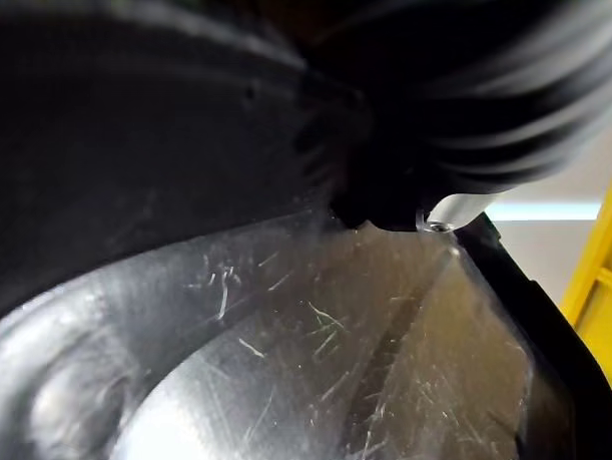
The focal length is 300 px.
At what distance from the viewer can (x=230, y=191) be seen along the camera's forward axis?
8.7cm

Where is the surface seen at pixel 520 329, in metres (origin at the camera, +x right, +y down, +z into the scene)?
(0.098, 0.045, 0.135)

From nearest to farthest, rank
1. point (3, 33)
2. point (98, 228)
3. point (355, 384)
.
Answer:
point (3, 33) < point (98, 228) < point (355, 384)

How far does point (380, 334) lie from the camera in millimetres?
111

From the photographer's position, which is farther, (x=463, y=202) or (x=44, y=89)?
(x=463, y=202)

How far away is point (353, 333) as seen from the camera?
0.348 ft

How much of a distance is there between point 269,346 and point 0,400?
59 millimetres

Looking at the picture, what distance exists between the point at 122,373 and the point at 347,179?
8.0 centimetres

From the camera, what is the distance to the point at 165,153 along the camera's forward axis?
0.074 metres

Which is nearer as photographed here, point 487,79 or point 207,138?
point 487,79

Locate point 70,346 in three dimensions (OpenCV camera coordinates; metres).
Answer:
(-0.054, 0.027, 0.069)

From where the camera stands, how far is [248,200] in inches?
3.61

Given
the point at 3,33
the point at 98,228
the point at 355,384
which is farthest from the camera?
the point at 355,384

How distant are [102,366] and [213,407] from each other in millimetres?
29

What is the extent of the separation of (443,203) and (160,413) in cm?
9.5

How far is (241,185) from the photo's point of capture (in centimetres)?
8.8

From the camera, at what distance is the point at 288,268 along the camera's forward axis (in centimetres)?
10.1

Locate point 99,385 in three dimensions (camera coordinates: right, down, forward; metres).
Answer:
(-0.048, 0.036, 0.069)

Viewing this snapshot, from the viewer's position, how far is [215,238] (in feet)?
0.305

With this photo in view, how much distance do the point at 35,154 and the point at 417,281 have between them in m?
0.125

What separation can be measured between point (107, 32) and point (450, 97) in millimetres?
69

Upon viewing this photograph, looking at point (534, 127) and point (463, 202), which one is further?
point (463, 202)

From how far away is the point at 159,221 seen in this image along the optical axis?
0.080 meters
